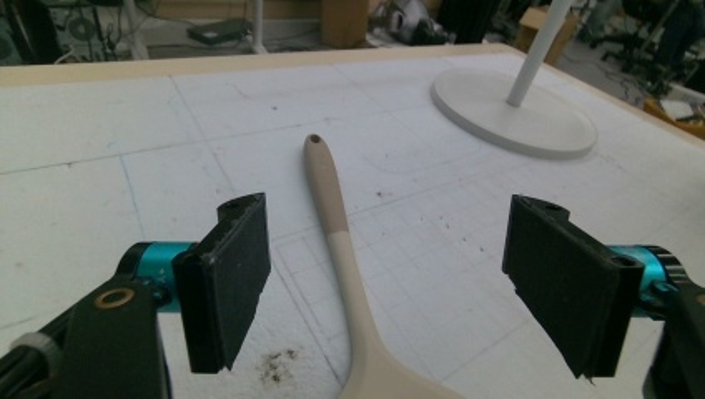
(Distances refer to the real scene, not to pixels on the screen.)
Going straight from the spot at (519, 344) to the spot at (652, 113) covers 2900 millimetres.
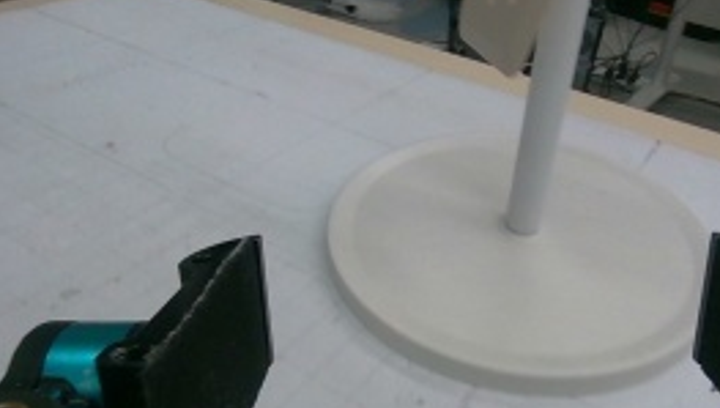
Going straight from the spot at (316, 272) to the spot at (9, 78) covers 346 millimetres.
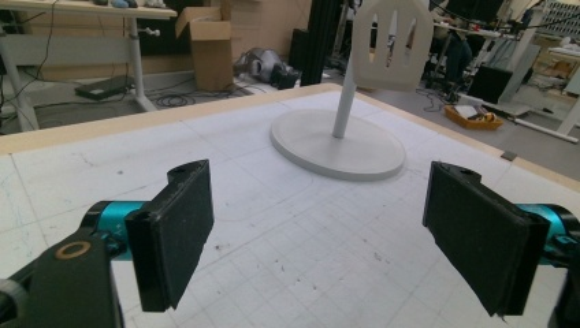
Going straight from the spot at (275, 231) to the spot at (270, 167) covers 113 millimetres.
